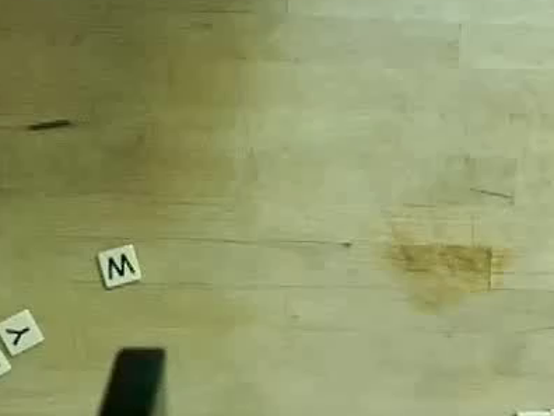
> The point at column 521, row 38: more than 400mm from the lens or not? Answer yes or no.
Yes.
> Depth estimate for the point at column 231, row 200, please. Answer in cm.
Roughly 53.8cm.
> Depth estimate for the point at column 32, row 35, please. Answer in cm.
Roughly 52.4cm.
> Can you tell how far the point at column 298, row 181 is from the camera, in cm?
Roughly 54.1cm.
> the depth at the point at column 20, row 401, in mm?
Roughly 532mm.
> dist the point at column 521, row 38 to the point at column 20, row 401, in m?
Roughly 0.325m.
